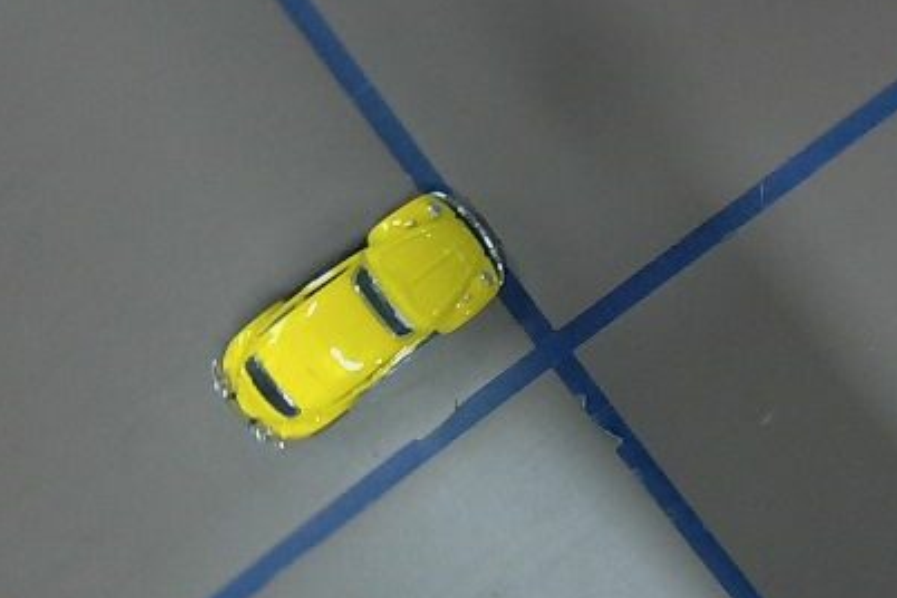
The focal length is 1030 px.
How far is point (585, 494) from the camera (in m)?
0.36
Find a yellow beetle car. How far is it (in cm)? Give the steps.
Position in the image: (429, 268)
Edges: (239, 412), (485, 224)
Size in the image = sqrt((485 - 239)**2 + (412 - 224)**2) = 310 px
True size ~ 10.6 cm
Depth = focal length * true size / size in the image = 1030 * 10.6 / 310 = 35.2 cm
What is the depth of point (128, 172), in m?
0.34
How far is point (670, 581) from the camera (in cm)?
37.0
